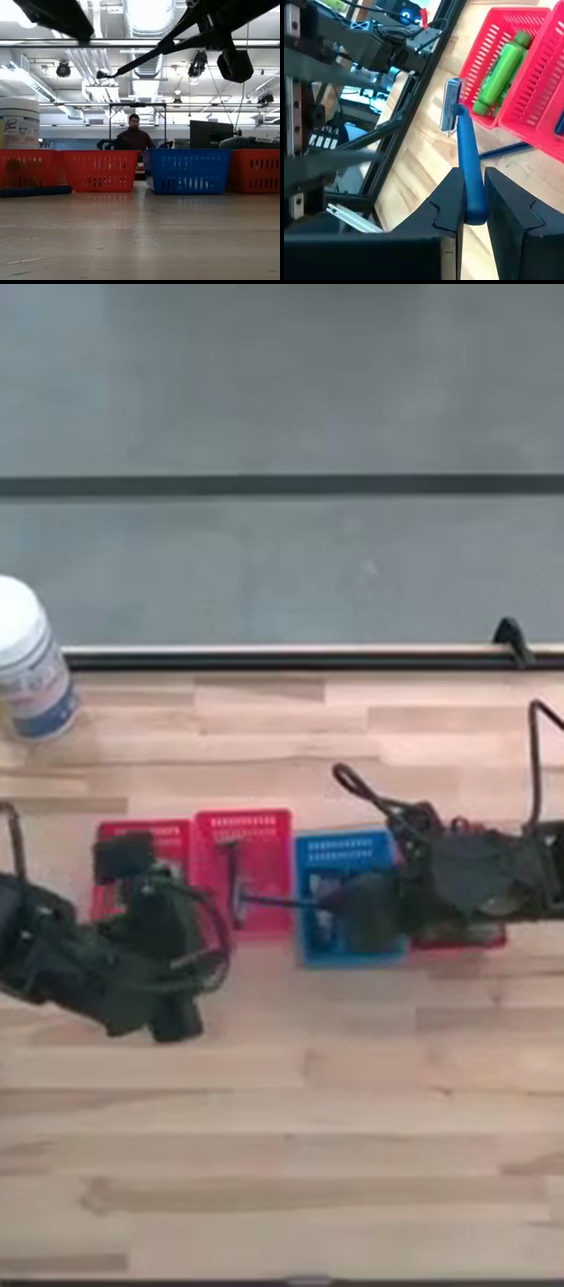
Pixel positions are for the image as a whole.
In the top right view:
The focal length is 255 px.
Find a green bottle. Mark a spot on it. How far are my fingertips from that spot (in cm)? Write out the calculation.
Where the fingertips would meet: pixel (479, 182), depth ~ 10.9 cm
Green bottle: pixel (503, 70), depth ~ 32.4 cm
Forward = object depth - fingertip depth = 32.4 - 10.9 = 21.5 cm
Right of the fingertips ~ 5.2 cm
Down from the fingertips ~ -10.6 cm
Distance = sqrt(forward**2 + right**2 + down**2) = sqrt(21.5**2 + 5.2**2 + (-10.6)**2) = 24.5 cm
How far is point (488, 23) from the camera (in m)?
0.36
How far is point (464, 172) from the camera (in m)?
0.10
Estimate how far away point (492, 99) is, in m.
0.34
